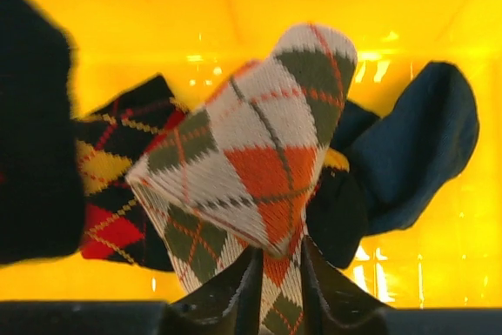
**For the next grasp on the dark navy sock at pixel [418, 138], shift left or shift right?**
Right for the dark navy sock at pixel [418, 138].

**Is the yellow bin at pixel [130, 25] sitting left or right of the fingertips?**
Hmm, left.

**Estimate how much forward motion is left before the fingertips come level with the beige-and-orange argyle sock at pixel [252, 156].**
0.6 centimeters from the fingertips.

**Gripper pointing at the beige-and-orange argyle sock at pixel [252, 156] with under 3 centimeters of offset from its axis? Answer yes or no.**
no

**Find the depth of the yellow bin at pixel [130, 25].**
About 19.0 centimeters from the camera.

